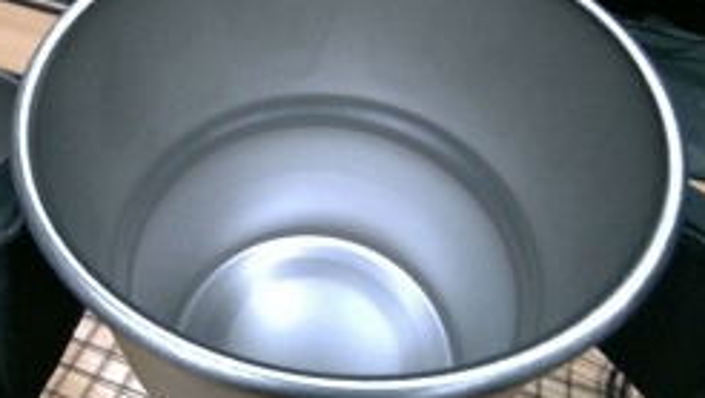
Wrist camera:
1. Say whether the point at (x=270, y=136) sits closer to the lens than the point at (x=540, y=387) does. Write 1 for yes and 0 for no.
1
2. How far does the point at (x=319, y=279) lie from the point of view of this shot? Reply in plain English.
Looks like 12.6cm.
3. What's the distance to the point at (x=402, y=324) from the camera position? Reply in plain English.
12.0cm or so.
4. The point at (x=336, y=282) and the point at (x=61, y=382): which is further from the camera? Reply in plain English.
That would be the point at (x=61, y=382).
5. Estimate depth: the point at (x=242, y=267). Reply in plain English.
It's roughly 12.5cm from the lens.
